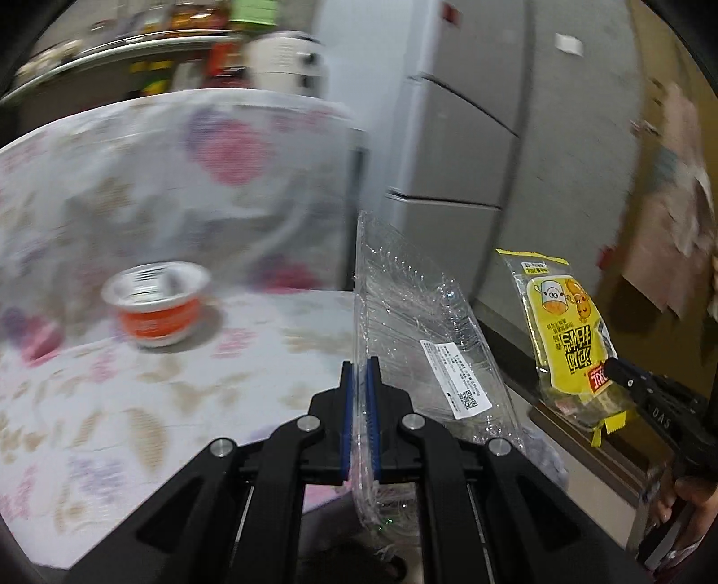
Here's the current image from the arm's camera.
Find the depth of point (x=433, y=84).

408 millimeters.

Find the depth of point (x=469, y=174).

628 millimeters.

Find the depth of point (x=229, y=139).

335 millimeters.

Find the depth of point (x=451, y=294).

247 millimeters.

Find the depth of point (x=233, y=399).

254 millimeters.

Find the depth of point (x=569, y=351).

187 millimeters.

